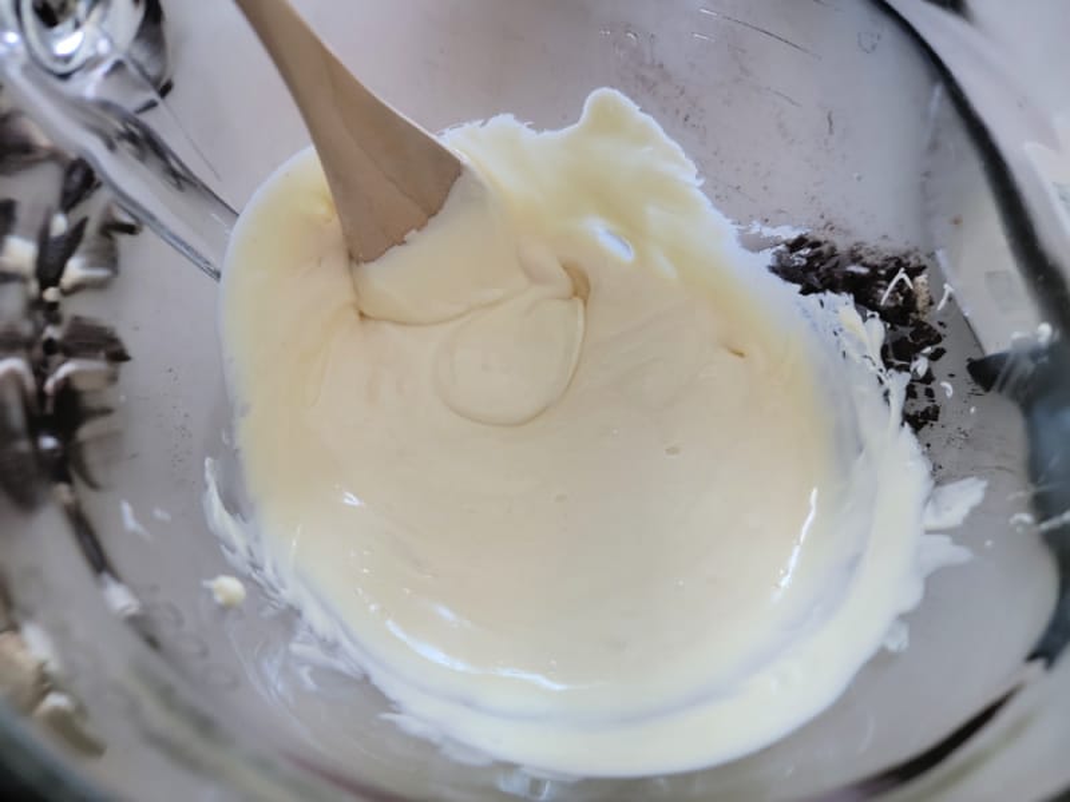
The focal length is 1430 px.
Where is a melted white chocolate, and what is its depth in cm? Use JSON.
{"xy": [570, 455], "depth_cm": 26.9}
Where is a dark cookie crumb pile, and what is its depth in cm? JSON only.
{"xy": [880, 298], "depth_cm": 27.3}
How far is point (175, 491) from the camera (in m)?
0.24
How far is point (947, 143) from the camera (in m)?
0.27
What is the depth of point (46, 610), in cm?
21.0
